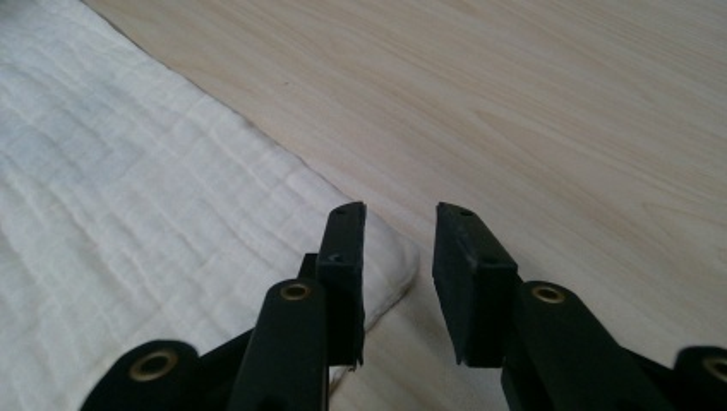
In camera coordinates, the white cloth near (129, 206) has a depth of 151 millimetres.
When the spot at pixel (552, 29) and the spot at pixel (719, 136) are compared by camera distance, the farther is the spot at pixel (552, 29).
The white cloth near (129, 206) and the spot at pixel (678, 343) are 204 millimetres apart.
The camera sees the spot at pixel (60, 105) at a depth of 178 millimetres.
